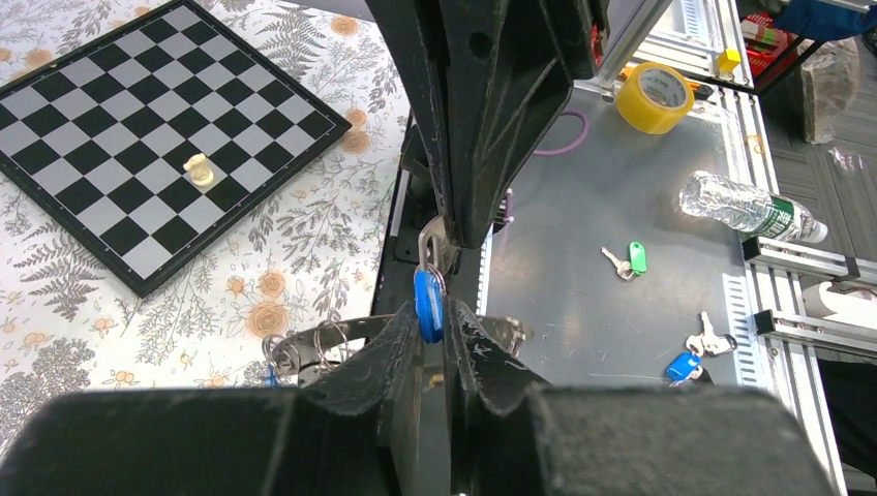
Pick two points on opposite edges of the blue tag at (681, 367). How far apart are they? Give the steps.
Real size: about 4.4 cm
Opposite edges: (670, 378), (695, 354)
Size in the image = sqrt((695 - 670)^2 + (378 - 354)^2) = 35 px
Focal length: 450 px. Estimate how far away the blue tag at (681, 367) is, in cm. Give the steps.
Distance = focal length * real size / size in the image = 450 * 4.4 / 35 = 56.6 cm
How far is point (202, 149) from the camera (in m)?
0.531
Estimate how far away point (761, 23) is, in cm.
186.1
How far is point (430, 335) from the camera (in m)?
0.131
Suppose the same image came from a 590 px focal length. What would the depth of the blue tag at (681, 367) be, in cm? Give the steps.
Distance = focal length * real size / size in the image = 590 * 4.4 / 35 = 74.2 cm
